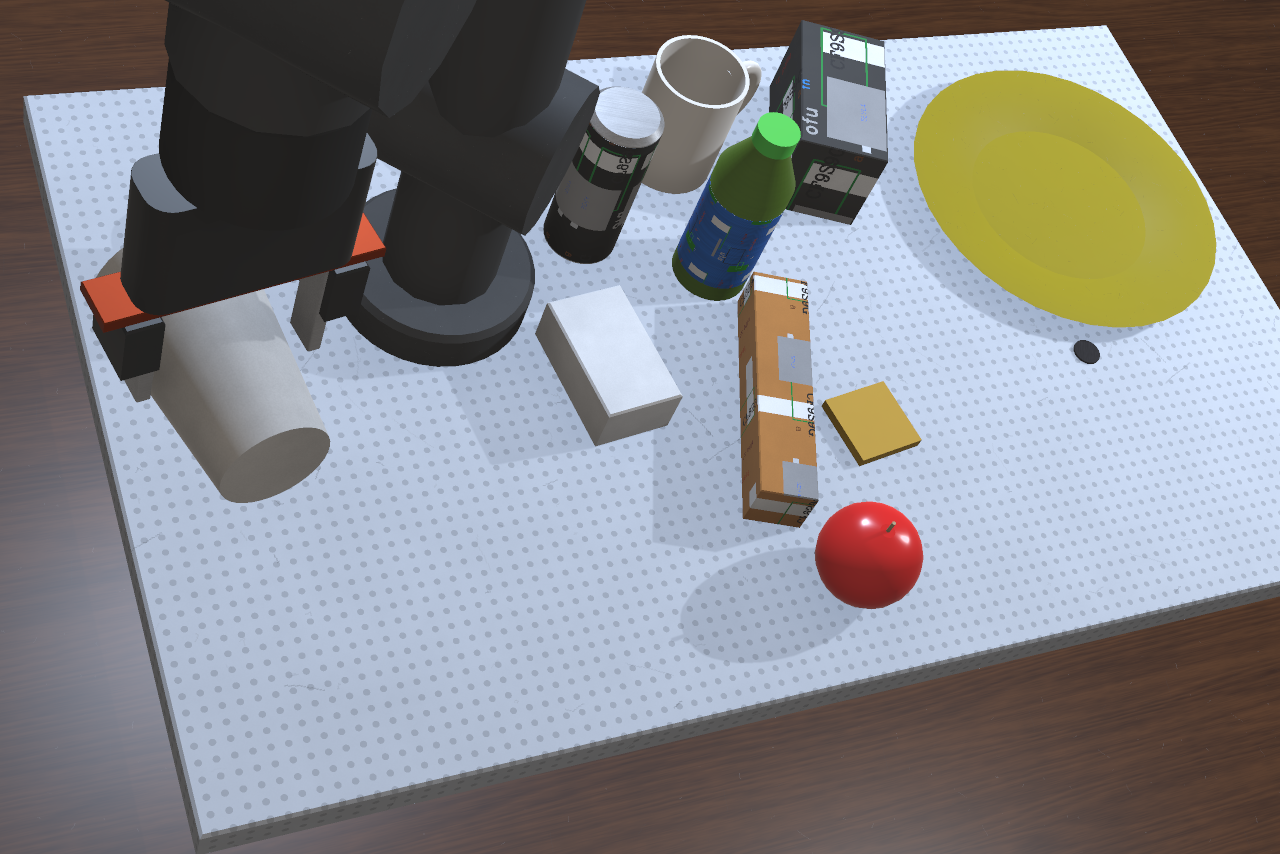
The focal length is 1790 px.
Estimate the camera's range to the can seen at column 604, row 176. -> 3.9 feet
Estimate the camera's range to the point at column 845, row 420. -> 4.1 feet
Estimate the camera's range to the mug seen at column 690, row 120. -> 4.2 feet
Estimate the camera's range to the box seen at column 833, row 118. -> 4.3 feet
Estimate the camera's range to the tile seen at column 871, row 423. -> 4.1 feet
Estimate the camera's range to the point at column 601, row 73. -> 4.5 feet
